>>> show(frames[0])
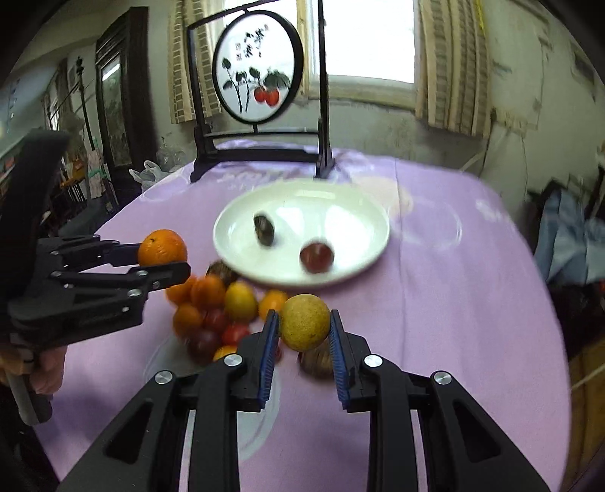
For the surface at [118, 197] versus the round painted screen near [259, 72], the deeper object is the surface at [118, 197].
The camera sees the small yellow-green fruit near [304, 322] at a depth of 11 cm.
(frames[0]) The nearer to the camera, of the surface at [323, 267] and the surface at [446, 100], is the surface at [323, 267].
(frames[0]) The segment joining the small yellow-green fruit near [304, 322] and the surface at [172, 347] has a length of 20 cm.
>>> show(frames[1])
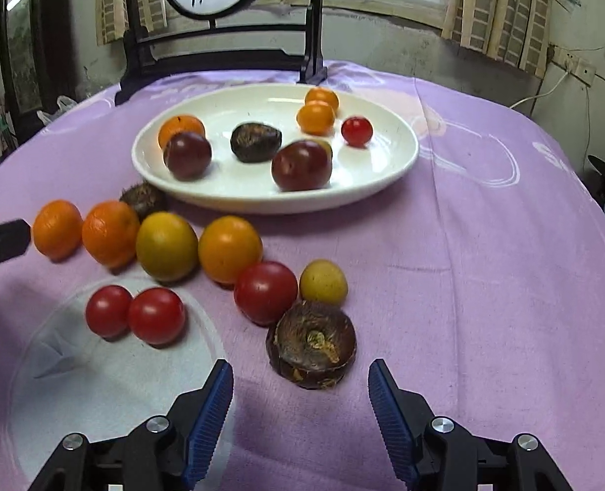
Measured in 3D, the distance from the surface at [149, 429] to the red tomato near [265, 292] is 9 cm.
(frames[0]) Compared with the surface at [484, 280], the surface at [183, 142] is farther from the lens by 100 cm.
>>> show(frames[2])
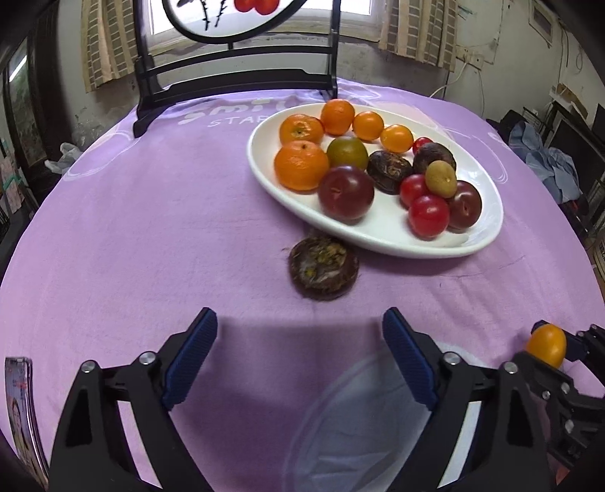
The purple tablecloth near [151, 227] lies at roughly 17 cm from the camera.
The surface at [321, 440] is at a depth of 9 cm.
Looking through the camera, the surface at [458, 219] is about 15 cm away.
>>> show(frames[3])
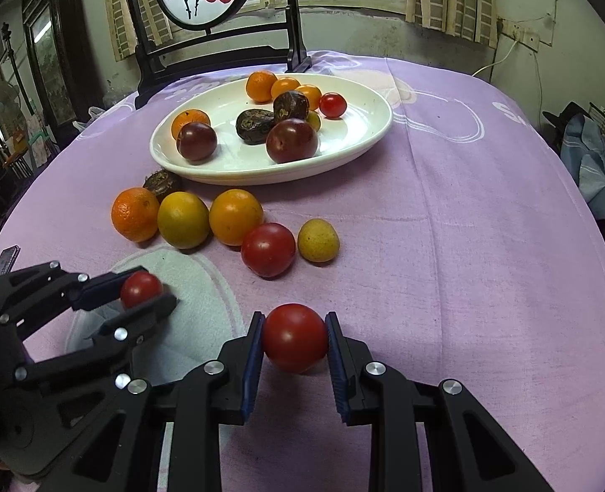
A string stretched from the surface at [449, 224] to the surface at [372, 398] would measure 15 cm.
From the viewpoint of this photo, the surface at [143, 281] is 13 cm away.
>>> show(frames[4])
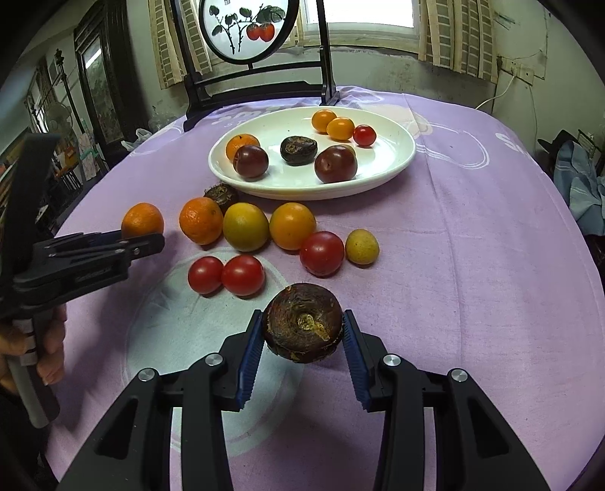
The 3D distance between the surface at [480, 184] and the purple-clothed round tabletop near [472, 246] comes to 11 cm.
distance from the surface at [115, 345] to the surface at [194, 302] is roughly 9 cm
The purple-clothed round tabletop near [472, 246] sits 17 cm from the camera.
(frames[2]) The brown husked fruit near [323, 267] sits 13 cm from the camera.
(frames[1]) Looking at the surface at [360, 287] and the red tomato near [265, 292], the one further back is the surface at [360, 287].
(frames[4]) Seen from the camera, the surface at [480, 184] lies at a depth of 21 cm.
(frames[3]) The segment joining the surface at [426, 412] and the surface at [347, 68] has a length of 49 cm.
